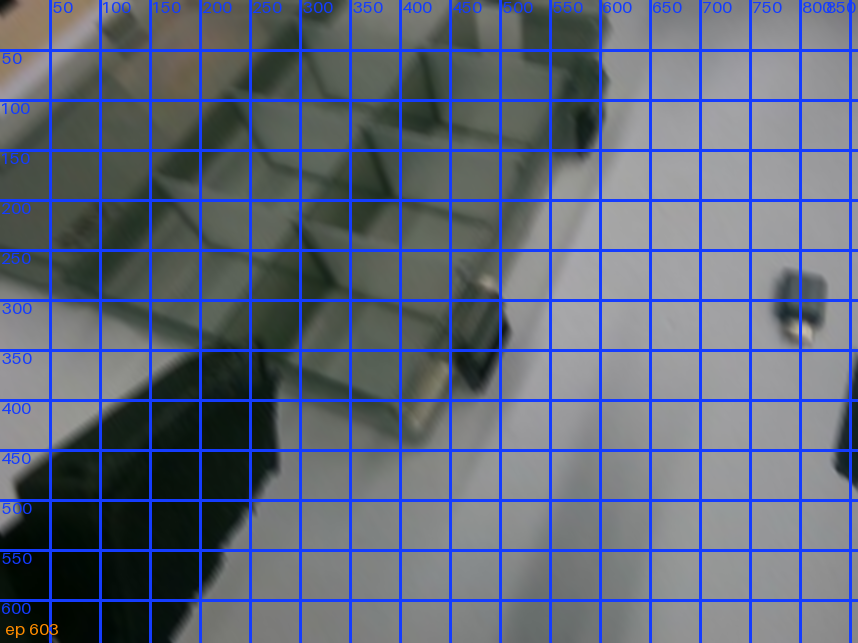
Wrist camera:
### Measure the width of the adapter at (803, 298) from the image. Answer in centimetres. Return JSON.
{"result_cm": 1.7}

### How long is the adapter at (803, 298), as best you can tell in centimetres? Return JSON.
{"result_cm": 2.5}

